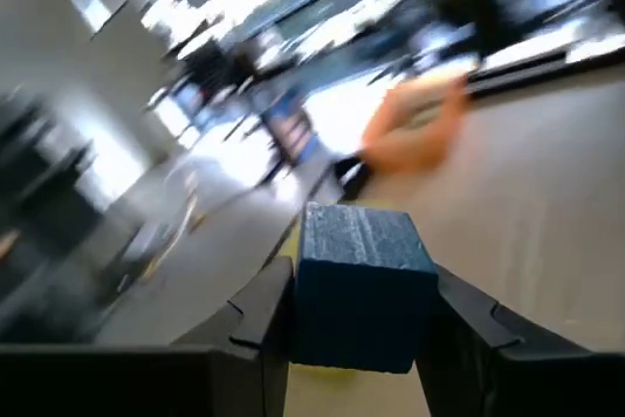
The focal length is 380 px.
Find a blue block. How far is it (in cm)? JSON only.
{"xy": [365, 284], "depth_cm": 7.7}
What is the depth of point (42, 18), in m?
3.393
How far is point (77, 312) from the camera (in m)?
2.717
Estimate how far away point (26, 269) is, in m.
2.627
